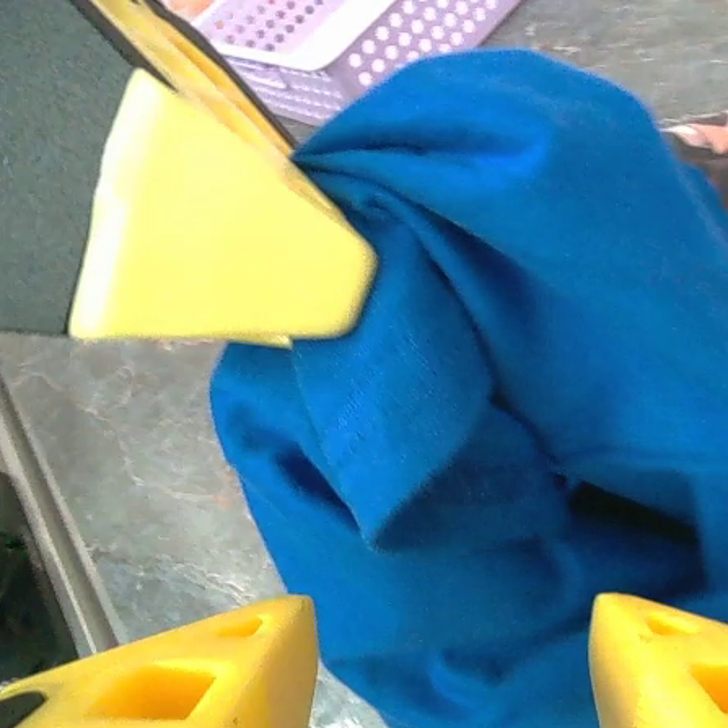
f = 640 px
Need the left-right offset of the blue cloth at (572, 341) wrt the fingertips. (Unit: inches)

0.8 in to the right.

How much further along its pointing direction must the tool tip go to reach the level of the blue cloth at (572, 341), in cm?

3.4 cm.

